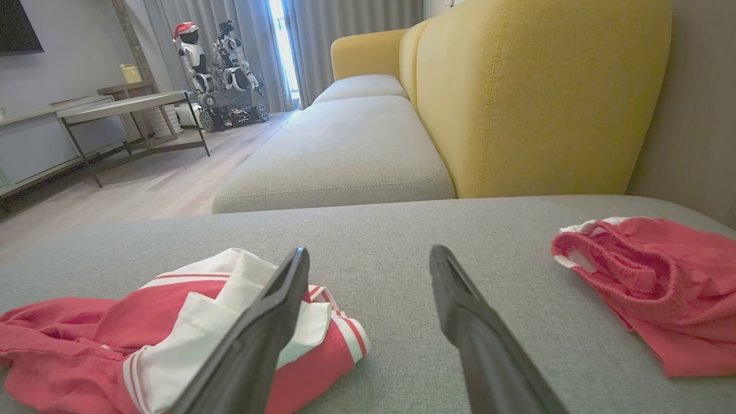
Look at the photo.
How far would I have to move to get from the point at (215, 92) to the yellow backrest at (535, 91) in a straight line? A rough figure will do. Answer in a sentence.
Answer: The point at (215, 92) and the yellow backrest at (535, 91) sit about 338 centimetres from each other.
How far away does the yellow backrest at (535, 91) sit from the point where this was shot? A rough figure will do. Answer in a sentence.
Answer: As far as I can tell, the yellow backrest at (535, 91) is 50 centimetres from the camera.
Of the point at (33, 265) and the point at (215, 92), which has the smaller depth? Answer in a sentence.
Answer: Weighing the point at (33, 265) against the point at (215, 92) for camera distance, the nearer is the point at (33, 265).
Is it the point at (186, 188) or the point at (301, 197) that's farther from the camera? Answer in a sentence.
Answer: Of the point at (186, 188) and the point at (301, 197), the one sitting further away is the point at (186, 188).
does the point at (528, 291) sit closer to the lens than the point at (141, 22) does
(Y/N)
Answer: Y.
